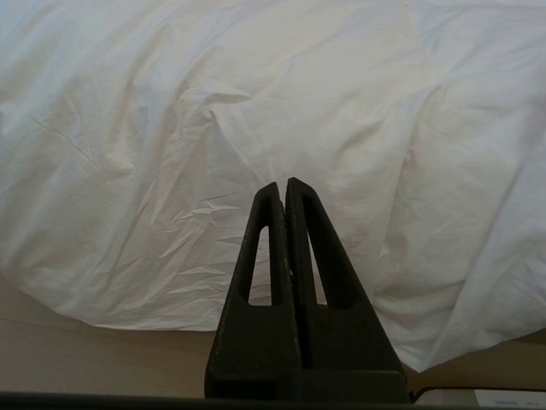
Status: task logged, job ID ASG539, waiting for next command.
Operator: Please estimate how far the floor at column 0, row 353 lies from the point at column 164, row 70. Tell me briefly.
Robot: I'd say 804 mm.
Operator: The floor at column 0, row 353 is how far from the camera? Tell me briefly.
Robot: It's about 817 mm away.
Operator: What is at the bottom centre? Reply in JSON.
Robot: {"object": "gripper fingers"}
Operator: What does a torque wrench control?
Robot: How tightly a fastener is turned
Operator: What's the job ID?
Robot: ASG539
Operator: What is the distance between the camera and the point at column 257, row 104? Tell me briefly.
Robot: Its depth is about 431 mm.
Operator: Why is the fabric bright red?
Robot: It isn't red; it's white.
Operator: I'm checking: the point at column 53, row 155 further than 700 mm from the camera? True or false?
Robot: False.
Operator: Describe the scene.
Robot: A wide piece of wrinkled fabric fills most of the view, with a pale tan surface showing below it. A dark gripper with two tapered fingers points towards the fabric from the bottom of the picture.
